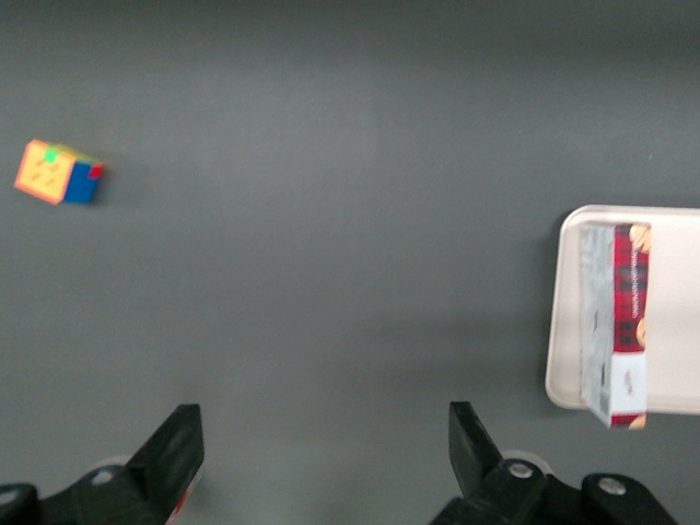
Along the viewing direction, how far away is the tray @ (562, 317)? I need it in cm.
53.3 cm.
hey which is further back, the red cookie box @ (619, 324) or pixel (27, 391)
Pixel (27, 391).
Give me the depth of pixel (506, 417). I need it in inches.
22.1 in.
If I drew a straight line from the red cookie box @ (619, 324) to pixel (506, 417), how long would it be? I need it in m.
0.195 m.
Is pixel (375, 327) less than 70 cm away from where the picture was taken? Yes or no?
Yes.
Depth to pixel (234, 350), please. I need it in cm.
55.7 cm.
